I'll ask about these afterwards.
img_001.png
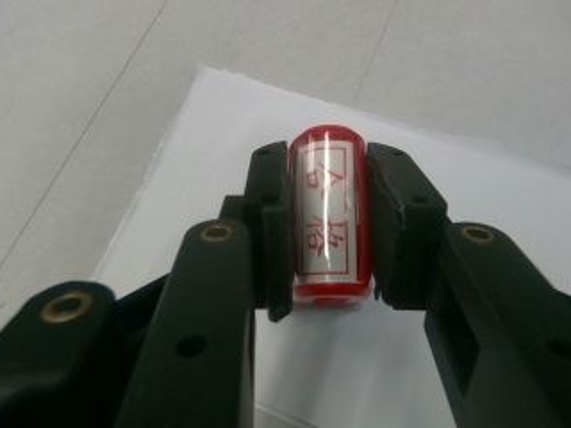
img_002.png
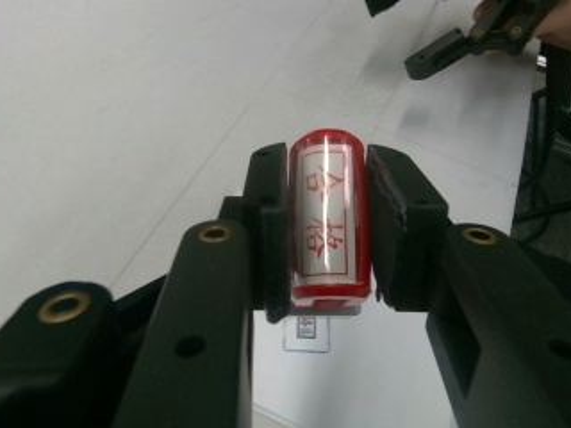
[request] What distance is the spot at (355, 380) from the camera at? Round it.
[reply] 19 cm.
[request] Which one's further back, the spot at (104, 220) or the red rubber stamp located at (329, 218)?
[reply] The spot at (104, 220).
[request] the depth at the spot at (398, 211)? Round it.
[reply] 8 cm.
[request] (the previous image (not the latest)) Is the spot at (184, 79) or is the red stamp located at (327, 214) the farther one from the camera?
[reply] The spot at (184, 79).
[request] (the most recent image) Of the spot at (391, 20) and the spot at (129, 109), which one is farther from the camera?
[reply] The spot at (391, 20).
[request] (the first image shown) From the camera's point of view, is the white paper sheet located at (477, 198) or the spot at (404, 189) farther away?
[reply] The white paper sheet located at (477, 198).
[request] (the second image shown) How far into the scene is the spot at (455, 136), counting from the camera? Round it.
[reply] 29 cm.
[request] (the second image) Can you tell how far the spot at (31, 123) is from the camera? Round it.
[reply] 27 cm.
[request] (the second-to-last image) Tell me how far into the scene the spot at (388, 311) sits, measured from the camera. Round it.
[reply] 13 cm.
